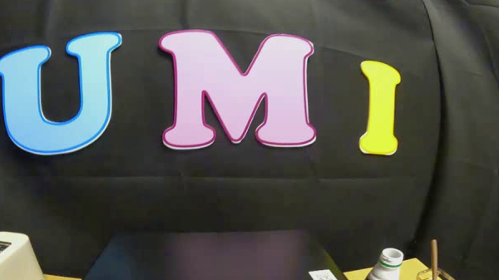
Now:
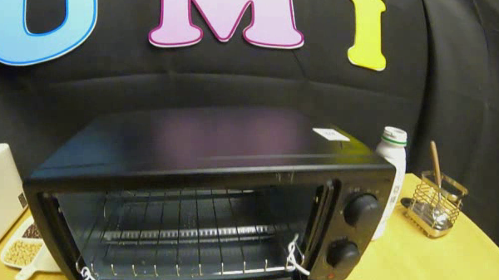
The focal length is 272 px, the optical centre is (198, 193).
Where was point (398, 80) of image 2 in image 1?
[408, 159]
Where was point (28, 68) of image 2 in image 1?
[46, 158]
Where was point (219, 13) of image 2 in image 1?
[232, 110]
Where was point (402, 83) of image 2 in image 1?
[412, 162]
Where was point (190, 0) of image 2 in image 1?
[204, 94]
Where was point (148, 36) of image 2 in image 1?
[162, 137]
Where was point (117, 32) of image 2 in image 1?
[131, 129]
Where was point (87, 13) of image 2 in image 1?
[102, 104]
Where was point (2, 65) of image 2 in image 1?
[21, 150]
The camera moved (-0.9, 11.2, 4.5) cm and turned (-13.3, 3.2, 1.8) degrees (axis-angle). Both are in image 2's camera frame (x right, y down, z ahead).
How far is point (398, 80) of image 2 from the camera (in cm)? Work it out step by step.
Match in image 1: (408, 159)
Lens distortion: too large to triangulate
Estimated depth ≈ 59.6 cm
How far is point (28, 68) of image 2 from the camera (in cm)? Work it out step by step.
Match in image 1: (46, 158)
Lens distortion: too large to triangulate
Estimated depth ≈ 46.5 cm
